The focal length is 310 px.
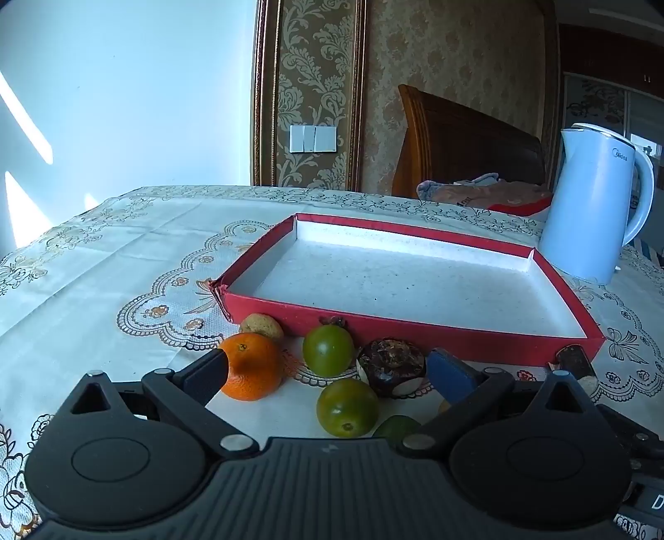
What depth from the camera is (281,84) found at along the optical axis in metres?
0.810

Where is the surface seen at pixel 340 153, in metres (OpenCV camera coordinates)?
(0.041, -0.433, 1.035)

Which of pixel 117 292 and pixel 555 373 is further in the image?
pixel 117 292

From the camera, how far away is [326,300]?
0.277 m

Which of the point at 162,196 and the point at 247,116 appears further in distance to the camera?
the point at 247,116

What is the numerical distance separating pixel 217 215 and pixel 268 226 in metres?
0.101

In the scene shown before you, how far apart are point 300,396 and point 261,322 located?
0.185 ft

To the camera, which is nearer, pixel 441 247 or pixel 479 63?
pixel 441 247

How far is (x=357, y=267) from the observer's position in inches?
13.28

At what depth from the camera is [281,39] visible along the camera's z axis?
28.88 inches

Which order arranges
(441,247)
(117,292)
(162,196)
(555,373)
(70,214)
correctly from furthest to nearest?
(70,214) > (162,196) > (441,247) > (117,292) > (555,373)

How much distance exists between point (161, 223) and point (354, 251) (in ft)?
1.032

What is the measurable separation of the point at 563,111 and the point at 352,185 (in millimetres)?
3172

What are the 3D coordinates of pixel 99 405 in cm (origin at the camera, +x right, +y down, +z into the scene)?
(-7.3, 4.1, 7.4)

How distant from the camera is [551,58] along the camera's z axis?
178.6 centimetres

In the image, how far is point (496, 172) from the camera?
1569mm

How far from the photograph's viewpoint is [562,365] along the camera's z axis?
0.173 meters

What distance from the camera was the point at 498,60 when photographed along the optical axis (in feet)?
4.616

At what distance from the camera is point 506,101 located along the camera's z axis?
5.290 ft

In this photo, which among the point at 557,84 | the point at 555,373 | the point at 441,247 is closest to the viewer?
the point at 555,373

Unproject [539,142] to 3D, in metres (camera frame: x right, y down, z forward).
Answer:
(1.811, -1.152, 2.035)

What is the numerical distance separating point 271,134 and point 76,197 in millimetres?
630

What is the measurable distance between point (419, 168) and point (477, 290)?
989mm
